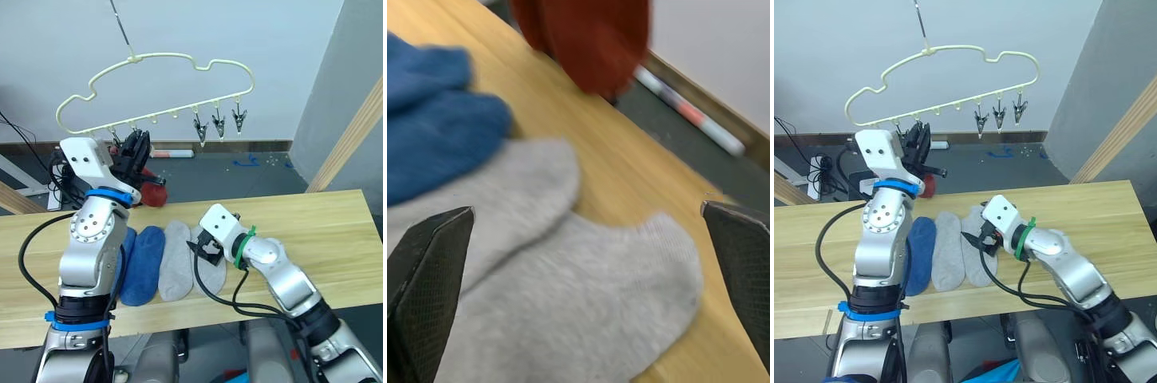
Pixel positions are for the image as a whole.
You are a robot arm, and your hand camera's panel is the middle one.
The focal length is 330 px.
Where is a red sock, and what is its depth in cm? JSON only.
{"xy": [582, 25], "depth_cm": 23.7}
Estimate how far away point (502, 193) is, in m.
0.190
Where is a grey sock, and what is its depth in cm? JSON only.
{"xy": [578, 308], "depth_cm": 16.1}
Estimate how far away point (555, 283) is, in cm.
16.7
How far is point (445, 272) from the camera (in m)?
0.080
